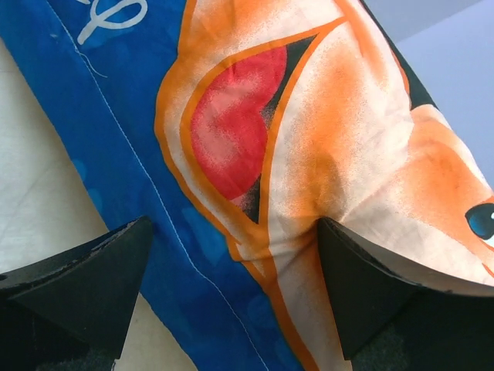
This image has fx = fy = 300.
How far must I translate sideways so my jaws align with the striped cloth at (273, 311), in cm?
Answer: I can't spot any striped cloth.
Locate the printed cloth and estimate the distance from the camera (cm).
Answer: (309, 154), 14.0 cm
